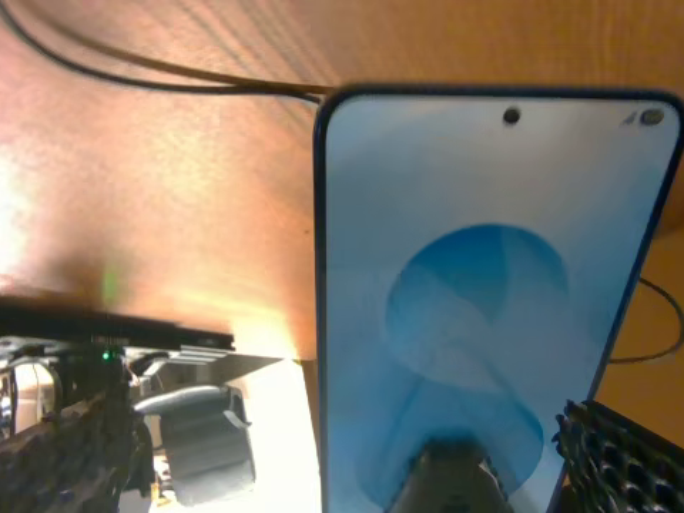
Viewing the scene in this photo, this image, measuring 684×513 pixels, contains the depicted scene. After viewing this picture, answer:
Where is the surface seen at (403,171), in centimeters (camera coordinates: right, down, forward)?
(1.2, -1.6, 8.9)

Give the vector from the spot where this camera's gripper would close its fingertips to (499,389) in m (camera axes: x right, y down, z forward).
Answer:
(0.041, 0.002, 0.029)

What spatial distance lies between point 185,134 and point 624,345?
0.743 m

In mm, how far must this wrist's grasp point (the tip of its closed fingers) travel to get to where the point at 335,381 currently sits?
28

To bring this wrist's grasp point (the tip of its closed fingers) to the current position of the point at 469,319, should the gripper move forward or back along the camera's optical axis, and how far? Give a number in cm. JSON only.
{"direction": "forward", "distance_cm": 1.8}

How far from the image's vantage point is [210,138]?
277 millimetres

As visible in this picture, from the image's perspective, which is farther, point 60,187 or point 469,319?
point 60,187

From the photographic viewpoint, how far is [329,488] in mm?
141

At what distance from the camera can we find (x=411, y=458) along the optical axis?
0.444ft

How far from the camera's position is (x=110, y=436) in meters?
0.095

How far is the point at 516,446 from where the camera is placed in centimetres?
13.4

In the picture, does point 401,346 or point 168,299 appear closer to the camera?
point 401,346

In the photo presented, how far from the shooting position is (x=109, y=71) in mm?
220

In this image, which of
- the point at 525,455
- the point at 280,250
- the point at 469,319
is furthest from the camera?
the point at 280,250

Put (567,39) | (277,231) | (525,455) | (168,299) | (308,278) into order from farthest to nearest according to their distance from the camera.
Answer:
(308,278) > (168,299) > (277,231) > (567,39) > (525,455)

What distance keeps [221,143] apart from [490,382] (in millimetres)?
222

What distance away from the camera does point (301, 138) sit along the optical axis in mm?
299

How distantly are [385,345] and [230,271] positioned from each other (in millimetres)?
361

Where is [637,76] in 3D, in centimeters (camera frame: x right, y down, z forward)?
(21.6, -13.1, 32.7)

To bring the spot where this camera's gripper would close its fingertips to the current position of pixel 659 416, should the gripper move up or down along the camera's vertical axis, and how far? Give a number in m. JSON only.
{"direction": "down", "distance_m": 0.207}

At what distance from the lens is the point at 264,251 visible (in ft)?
1.426

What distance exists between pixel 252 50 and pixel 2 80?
0.368 ft

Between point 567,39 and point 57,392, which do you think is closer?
point 567,39

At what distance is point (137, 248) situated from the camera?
374 millimetres

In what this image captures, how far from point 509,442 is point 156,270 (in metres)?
0.357

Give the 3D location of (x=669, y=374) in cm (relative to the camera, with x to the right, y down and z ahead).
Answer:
(50.0, 18.0, 68.4)

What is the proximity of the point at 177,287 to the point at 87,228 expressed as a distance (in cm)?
13.9
